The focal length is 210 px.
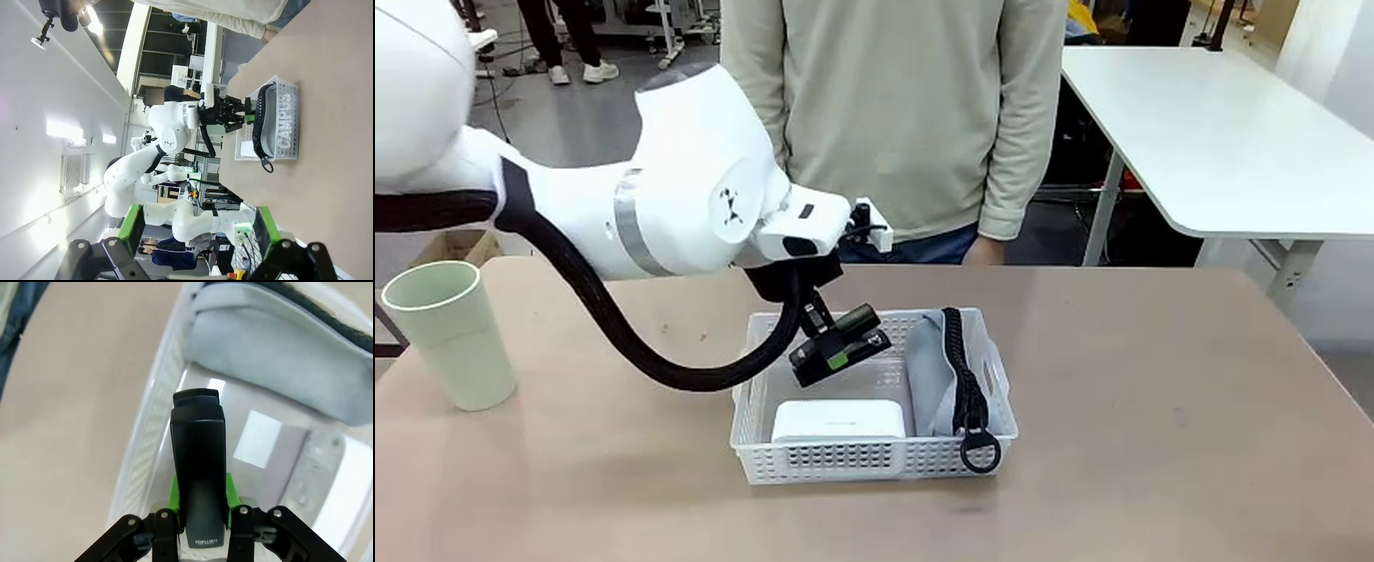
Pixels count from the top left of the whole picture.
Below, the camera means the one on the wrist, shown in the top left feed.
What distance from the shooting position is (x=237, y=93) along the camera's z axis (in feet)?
4.740

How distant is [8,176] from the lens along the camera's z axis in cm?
210.3

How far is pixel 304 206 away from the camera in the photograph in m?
0.498

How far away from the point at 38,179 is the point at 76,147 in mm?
1320

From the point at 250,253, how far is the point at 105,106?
5.294 meters

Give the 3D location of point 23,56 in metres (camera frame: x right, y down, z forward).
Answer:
(-2.319, -1.311, 2.255)

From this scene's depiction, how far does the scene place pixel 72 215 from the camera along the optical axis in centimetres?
357.7

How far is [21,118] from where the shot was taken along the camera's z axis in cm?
240.1

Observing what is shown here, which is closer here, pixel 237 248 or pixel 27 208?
pixel 237 248

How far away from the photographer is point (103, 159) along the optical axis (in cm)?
531.3

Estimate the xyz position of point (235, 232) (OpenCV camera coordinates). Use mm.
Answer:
(273, 447, 1028)

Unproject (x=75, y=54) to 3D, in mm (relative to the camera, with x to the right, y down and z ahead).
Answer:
(-2225, -1911, 3714)

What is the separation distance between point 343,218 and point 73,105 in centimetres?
443.6

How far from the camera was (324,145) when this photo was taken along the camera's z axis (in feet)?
1.374

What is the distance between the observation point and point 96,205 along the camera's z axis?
4631 mm

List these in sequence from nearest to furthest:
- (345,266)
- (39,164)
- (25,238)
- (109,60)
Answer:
(345,266) < (25,238) < (39,164) < (109,60)

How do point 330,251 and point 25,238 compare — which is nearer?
point 330,251

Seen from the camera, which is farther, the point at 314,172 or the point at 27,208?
the point at 27,208

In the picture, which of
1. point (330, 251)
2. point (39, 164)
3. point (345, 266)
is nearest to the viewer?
point (345, 266)

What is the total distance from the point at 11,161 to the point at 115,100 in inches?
164.58

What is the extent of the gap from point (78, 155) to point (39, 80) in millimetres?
1821

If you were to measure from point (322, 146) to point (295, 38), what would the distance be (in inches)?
13.60

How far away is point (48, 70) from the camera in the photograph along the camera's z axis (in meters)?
2.932
